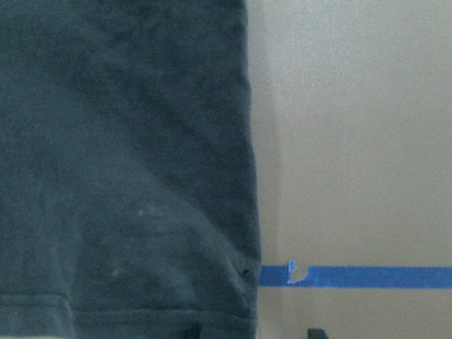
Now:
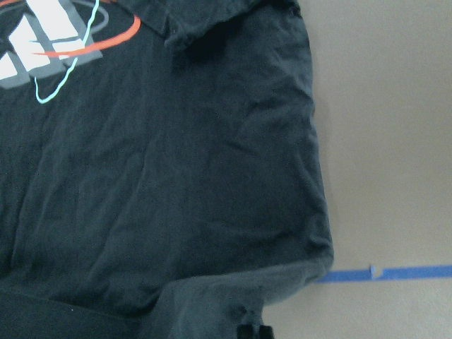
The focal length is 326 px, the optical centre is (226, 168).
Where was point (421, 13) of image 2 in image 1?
out of view
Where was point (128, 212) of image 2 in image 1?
out of view
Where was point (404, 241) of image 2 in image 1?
[348, 215]
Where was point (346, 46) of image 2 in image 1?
out of view
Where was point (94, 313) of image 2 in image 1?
out of view
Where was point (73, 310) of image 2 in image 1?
out of view
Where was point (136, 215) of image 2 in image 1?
out of view
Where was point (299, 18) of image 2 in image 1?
out of view
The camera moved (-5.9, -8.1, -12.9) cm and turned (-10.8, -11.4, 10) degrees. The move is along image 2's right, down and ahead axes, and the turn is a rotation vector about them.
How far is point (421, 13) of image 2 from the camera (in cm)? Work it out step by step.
Same point in image 1: out of view, so can't triangulate
Depth ~ 26.7 cm
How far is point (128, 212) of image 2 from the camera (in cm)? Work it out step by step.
Same point in image 1: out of view, so can't triangulate
Depth ~ 32.6 cm
